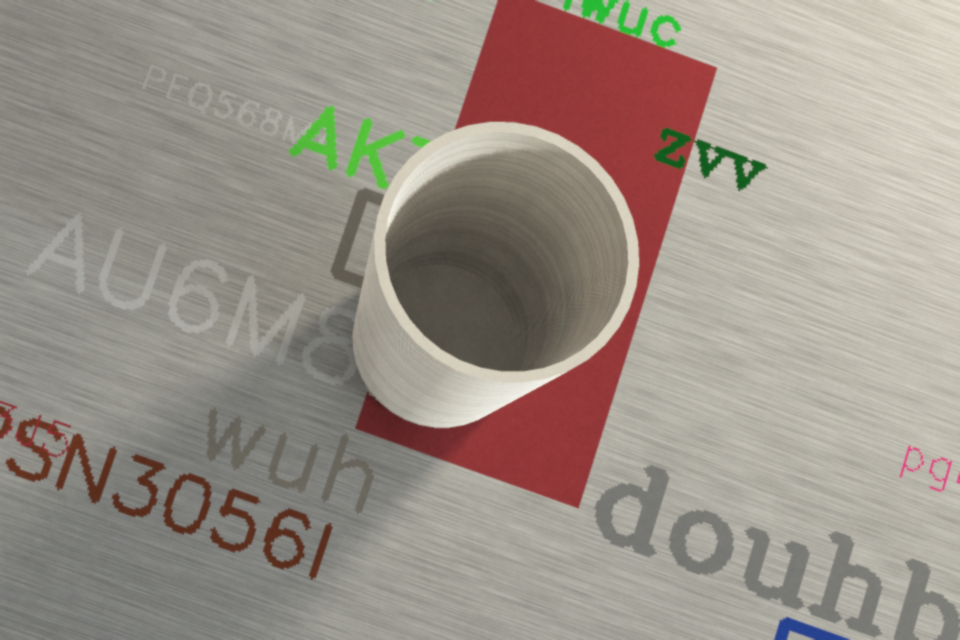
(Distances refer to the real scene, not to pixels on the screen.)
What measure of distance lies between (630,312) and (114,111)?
16.4 centimetres

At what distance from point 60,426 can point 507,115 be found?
0.544ft

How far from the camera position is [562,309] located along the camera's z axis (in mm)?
1226

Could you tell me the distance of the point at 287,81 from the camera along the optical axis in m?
1.277

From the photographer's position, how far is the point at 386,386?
48.54 inches

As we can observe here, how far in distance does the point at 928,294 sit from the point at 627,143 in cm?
10.2

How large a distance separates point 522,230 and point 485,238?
0.019 meters

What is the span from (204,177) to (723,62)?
0.538 ft

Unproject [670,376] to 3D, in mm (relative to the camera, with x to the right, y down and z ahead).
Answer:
(57, 17, 1277)

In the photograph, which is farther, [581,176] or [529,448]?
[529,448]

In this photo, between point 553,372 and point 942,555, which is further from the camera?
point 942,555

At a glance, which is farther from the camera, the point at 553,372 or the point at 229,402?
the point at 229,402

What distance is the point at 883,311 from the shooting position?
4.248ft

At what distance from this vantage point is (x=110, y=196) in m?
1.258

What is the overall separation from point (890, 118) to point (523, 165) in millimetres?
163

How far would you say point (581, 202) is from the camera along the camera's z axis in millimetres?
1193

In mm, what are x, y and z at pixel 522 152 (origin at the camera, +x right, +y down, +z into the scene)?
(12, -46, 1187)

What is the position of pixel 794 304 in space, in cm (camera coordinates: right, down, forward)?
(9.4, -0.5, 129.0)

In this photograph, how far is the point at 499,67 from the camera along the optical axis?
50.82 inches

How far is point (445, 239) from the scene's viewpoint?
1249 millimetres

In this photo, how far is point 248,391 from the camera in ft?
4.106
